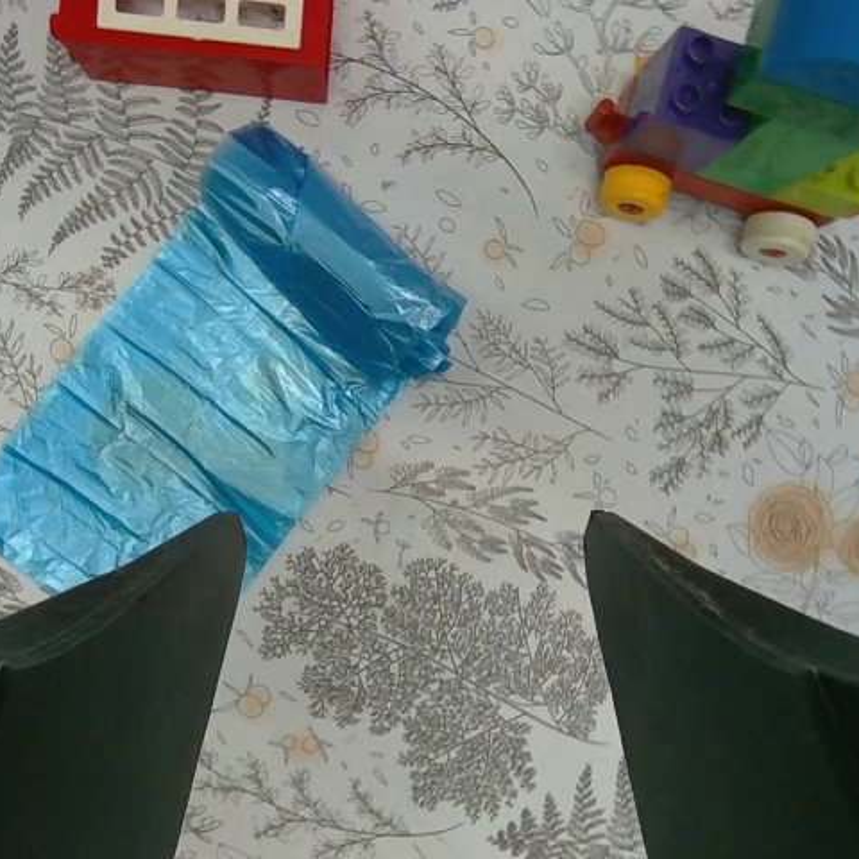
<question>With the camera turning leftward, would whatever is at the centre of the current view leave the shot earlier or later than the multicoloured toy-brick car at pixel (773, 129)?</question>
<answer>later</answer>
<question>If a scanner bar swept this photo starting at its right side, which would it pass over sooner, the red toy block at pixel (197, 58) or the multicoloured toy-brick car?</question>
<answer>the multicoloured toy-brick car</answer>
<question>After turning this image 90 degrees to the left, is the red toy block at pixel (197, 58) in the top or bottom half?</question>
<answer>bottom</answer>
